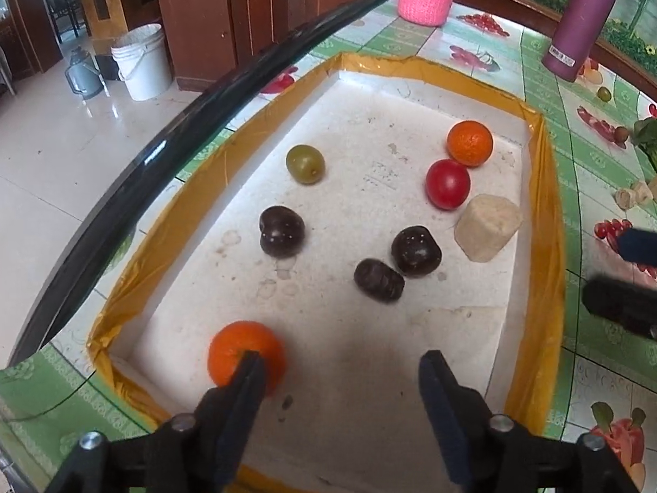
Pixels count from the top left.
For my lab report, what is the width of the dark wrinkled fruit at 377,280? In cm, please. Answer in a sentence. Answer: A gripper closing on the dark wrinkled fruit at 377,280 needs an opening of about 1.8 centimetres.
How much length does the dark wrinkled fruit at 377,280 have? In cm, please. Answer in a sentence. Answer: Judging from the image, the dark wrinkled fruit at 377,280 is about 2.7 centimetres long.
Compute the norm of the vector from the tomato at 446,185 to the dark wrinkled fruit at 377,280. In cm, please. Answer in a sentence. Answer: A straight line from the tomato at 446,185 to the dark wrinkled fruit at 377,280 would be 7.8 centimetres long.
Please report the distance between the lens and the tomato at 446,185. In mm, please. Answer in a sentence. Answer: The distance from the camera to the tomato at 446,185 is 191 millimetres.
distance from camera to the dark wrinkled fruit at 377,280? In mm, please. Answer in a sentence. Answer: The camera sees the dark wrinkled fruit at 377,280 at a depth of 166 millimetres.
